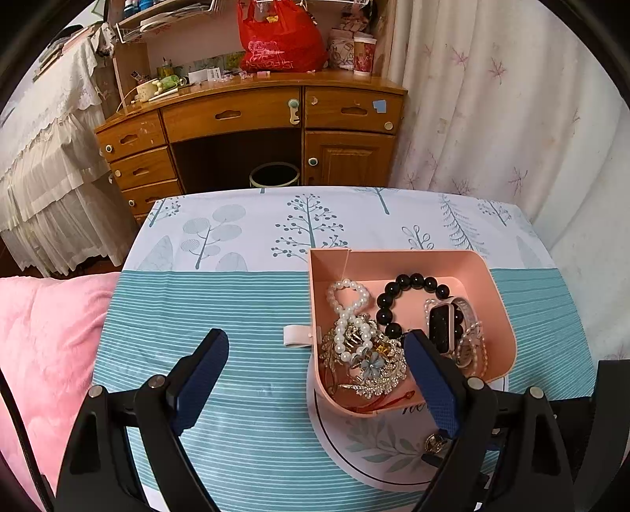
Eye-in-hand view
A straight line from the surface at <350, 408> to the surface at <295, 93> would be 79.6cm long.
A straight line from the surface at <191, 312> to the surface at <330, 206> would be 20.7cm long.
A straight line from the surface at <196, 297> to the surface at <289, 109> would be 69.2cm long.
